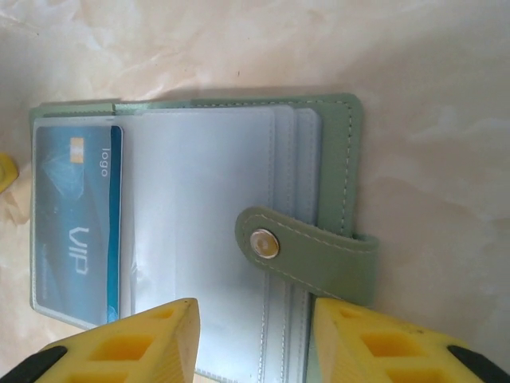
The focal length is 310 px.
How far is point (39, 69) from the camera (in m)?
0.158
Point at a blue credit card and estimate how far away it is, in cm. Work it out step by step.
Location: (76, 159)
Edge pixels: (74, 318), (78, 126)
Span in pixels = sqrt((78 - 74)^2 + (318 - 126)^2) = 192 px
True span: about 8.9 cm
Depth = focal length * true span / span in pixels = 310 * 8.9 / 192 = 14.4 cm
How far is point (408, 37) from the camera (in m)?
0.086
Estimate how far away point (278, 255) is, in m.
0.096
